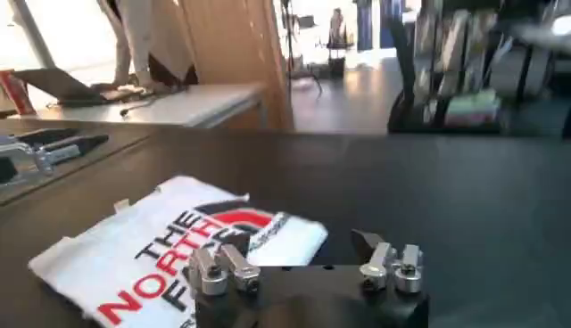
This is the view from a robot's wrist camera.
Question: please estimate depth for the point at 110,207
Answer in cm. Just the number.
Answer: 48.1

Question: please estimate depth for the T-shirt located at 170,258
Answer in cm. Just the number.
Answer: 31.2

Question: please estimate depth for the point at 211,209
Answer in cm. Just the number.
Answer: 38.3

